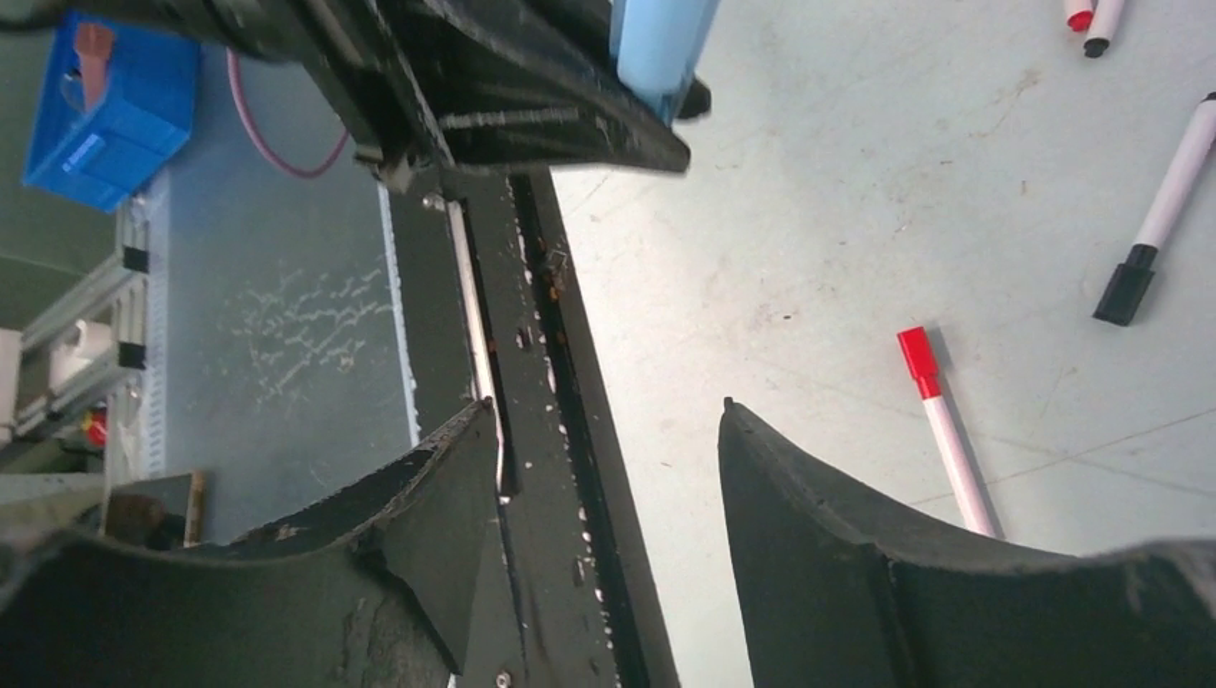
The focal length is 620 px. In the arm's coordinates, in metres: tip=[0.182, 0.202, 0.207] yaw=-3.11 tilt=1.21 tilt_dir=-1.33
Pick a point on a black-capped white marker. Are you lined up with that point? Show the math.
Black-capped white marker: at (1133, 273)
Going straight down, the gripper lands at: (797, 463)
Gap right in the image ≈ 0.148 m
Gap up in the image ≈ 0.071 m
Image right, in the arm's axes = (cos(yaw), sin(yaw)) = (cos(-3.11), sin(-3.11)) = (-1.000, -0.032)
Image up, in the arm's axes = (-sin(yaw), cos(yaw)) = (0.032, -1.000)
Move = gap right × image right + gap up × image up = 0.148 × (-1.000, -0.032) + 0.071 × (0.032, -1.000) = (-0.146, -0.076) m
New position = tip + move = (0.182, 0.202) + (-0.146, -0.076) = (0.036, 0.126) m
Length of the move = √((-0.146)² + (-0.076)²) = 0.165 m
Lined up (within 0.02 m)? 0.165 ≥ 0.02, so no
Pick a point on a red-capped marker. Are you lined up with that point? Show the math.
Red-capped marker: at (914, 340)
Going straight down, the gripper lands at: (797, 463)
Gap right in the image ≈ 0.063 m
Gap up in the image ≈ 0.054 m
Image right, in the arm's axes = (cos(yaw), sin(yaw)) = (cos(-3.11), sin(-3.11)) = (-1.000, -0.032)
Image up, in the arm's axes = (-sin(yaw), cos(yaw)) = (0.032, -1.000)
Move = gap right × image right + gap up × image up = 0.063 × (-1.000, -0.032) + 0.054 × (0.032, -1.000) = (-0.061, -0.056) m
New position = tip + move = (0.182, 0.202) + (-0.061, -0.056) = (0.121, 0.146) m
Length of the move = √((-0.061)² + (-0.056)²) = 0.083 m
Lined up (within 0.02 m)? 0.083 ≥ 0.02, so no
